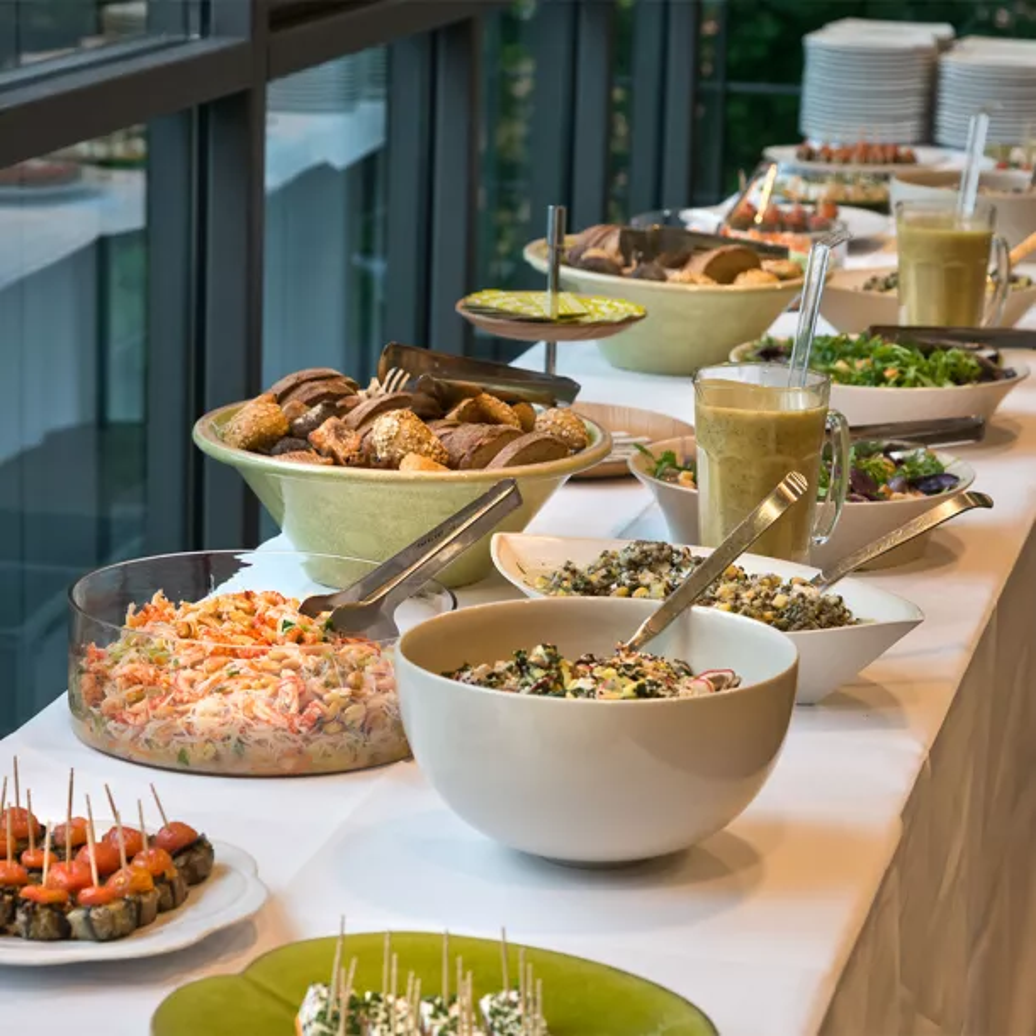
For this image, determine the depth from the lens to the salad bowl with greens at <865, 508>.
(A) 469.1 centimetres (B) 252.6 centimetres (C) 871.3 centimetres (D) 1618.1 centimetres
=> B
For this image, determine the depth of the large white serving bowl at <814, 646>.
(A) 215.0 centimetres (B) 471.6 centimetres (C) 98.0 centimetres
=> A
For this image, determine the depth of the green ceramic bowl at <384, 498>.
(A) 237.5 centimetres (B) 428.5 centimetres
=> A
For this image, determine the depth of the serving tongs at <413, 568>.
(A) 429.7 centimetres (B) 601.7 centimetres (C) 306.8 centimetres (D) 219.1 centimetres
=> D
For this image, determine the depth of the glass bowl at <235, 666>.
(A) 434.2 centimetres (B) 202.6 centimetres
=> B
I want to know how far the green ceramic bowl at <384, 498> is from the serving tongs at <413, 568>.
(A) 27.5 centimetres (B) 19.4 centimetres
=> B
